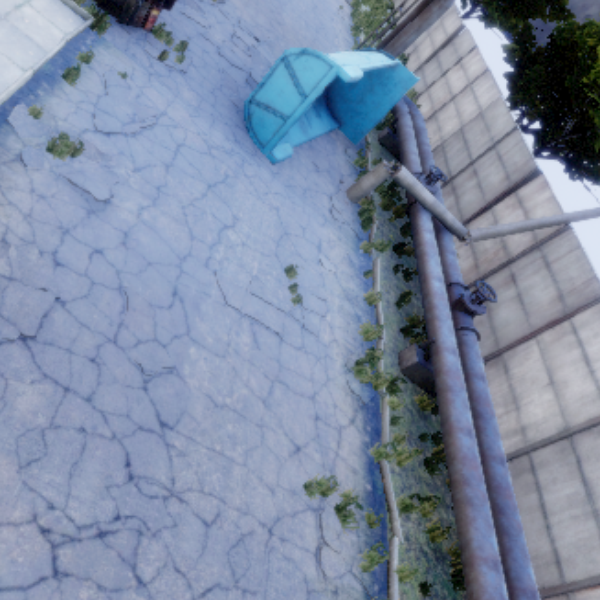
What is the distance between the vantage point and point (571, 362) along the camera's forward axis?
1429cm

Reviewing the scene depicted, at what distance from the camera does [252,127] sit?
1437cm

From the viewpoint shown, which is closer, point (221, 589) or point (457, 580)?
point (221, 589)

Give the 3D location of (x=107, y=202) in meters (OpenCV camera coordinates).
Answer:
(-3.25, -1.65, 9.41)

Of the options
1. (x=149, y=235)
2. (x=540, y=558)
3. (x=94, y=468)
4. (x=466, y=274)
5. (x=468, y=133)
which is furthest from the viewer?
(x=468, y=133)

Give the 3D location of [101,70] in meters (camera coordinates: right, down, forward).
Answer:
(-4.08, -4.71, 11.30)

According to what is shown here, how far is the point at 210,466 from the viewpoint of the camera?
27.0ft

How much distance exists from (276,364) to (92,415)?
390 cm

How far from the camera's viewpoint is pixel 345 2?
31.6 meters

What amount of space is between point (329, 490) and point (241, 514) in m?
1.77

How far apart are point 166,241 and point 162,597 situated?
5501 mm

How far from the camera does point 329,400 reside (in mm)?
11081

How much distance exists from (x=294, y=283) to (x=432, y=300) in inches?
152

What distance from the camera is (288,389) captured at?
10382 millimetres

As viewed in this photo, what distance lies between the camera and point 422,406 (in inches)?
524

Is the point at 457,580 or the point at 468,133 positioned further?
the point at 468,133

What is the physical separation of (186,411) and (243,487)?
132 cm

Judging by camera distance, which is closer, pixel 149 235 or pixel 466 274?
pixel 149 235

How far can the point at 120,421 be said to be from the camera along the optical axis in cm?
751

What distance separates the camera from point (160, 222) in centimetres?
1016

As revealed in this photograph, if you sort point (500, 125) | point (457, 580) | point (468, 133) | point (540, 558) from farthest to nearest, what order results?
point (468, 133) > point (500, 125) > point (540, 558) > point (457, 580)

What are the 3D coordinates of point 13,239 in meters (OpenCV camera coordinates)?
(-3.97, -0.85, 7.66)

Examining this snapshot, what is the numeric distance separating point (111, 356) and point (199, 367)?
156cm
